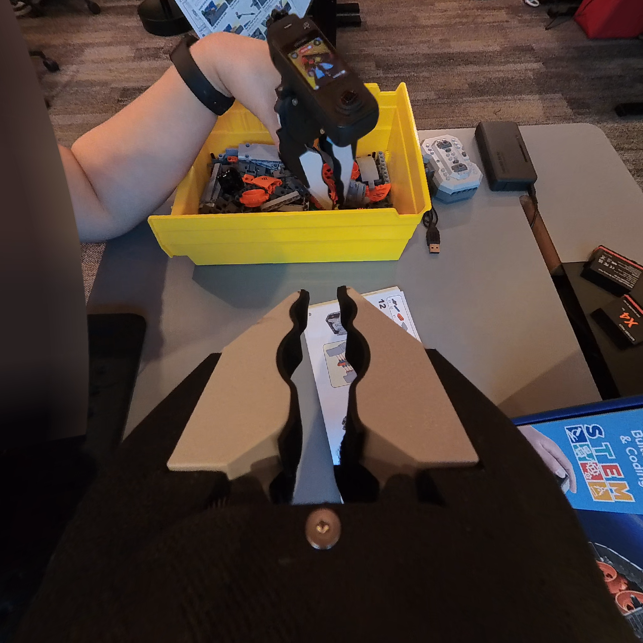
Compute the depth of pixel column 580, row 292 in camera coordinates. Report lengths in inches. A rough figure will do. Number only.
14

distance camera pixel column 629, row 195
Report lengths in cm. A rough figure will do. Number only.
42

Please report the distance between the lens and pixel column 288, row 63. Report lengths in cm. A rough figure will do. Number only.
24

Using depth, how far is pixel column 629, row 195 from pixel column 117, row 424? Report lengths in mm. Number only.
714

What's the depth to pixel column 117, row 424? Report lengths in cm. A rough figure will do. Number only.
31

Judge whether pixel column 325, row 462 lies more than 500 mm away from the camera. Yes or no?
no

